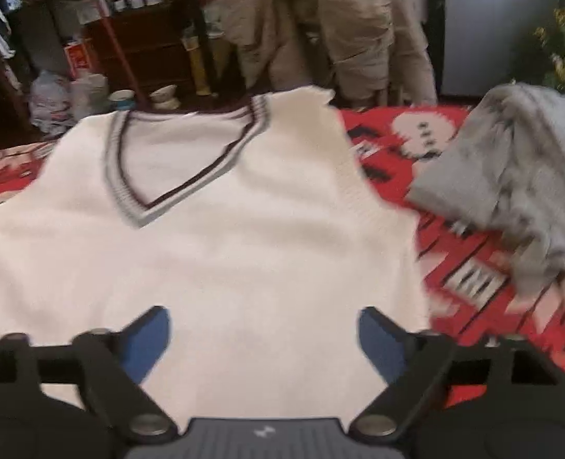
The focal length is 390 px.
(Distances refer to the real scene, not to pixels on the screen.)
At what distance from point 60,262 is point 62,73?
7.413 feet

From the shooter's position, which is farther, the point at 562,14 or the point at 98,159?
the point at 562,14

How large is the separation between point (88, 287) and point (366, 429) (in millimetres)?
265

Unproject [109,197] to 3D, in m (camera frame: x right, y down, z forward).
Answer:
(-0.165, -0.030, 0.339)

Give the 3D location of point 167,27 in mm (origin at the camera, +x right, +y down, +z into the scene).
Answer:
(-514, -918, 1514)

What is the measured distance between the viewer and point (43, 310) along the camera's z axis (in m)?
0.251

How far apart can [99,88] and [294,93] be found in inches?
68.83

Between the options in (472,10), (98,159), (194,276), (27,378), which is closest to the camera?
(27,378)

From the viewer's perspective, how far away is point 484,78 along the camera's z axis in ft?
4.347

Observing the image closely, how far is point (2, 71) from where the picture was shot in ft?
5.083

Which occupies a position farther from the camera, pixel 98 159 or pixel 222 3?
pixel 222 3

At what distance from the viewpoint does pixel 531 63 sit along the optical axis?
1.119 metres

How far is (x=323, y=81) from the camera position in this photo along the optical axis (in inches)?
45.62

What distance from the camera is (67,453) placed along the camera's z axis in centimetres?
4.3

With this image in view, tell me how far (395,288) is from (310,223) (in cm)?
8.1

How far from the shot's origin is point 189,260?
27.3 cm

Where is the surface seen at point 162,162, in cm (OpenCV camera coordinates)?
(-12.6, -7.1, 38.5)

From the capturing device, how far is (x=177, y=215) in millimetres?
313

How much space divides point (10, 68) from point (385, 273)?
2.262 metres

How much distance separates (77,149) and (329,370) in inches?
14.34

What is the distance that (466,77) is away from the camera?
134.4 centimetres

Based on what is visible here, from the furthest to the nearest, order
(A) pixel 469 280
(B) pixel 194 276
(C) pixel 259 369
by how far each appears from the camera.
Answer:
1. (B) pixel 194 276
2. (A) pixel 469 280
3. (C) pixel 259 369

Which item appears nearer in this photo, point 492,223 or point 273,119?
point 492,223
